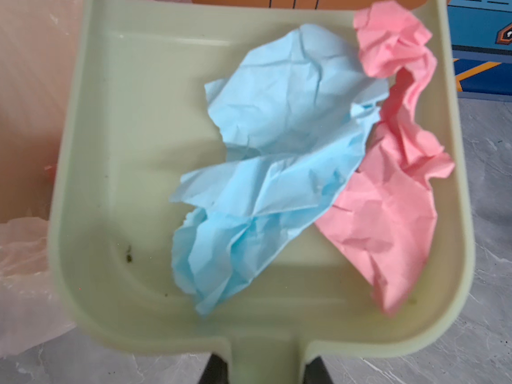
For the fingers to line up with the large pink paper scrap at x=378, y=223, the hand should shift 4.0 centimeters to the right.
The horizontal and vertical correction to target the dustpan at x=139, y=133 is 4.7 centimeters to the left and 5.1 centimeters up.
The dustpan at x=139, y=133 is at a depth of 11.7 centimeters.
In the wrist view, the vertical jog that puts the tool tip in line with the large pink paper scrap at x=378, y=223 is 3.1 centimeters up.
